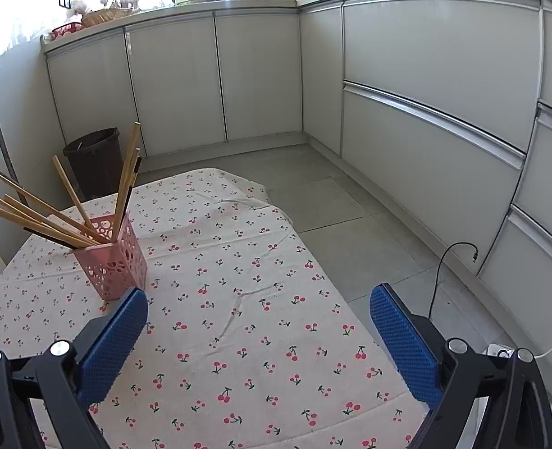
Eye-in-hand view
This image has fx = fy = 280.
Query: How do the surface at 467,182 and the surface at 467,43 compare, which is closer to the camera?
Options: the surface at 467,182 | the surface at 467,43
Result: the surface at 467,43
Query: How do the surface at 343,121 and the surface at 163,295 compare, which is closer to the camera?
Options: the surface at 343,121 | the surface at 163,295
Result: the surface at 163,295
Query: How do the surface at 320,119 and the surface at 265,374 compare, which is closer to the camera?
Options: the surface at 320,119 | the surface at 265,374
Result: the surface at 265,374
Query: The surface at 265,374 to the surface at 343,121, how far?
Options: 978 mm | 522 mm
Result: 978 mm
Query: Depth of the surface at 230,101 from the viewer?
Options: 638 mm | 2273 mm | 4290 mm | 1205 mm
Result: 1205 mm
